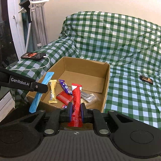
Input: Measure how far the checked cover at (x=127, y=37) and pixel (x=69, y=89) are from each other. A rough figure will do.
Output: about 633 mm
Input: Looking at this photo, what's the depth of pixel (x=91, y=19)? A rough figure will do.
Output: about 682 mm
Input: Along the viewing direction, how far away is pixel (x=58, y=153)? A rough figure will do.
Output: about 36 mm
